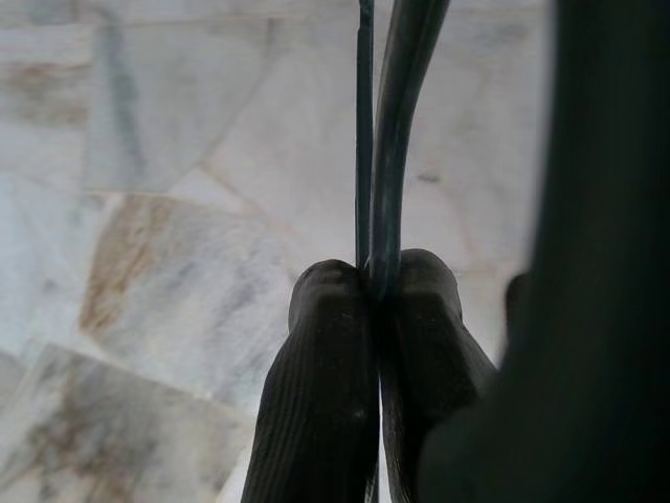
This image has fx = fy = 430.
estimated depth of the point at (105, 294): 30.6 in.
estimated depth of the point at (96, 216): 31.1 in.
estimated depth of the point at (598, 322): 3.0 in.
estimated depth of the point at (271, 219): 28.2 in.
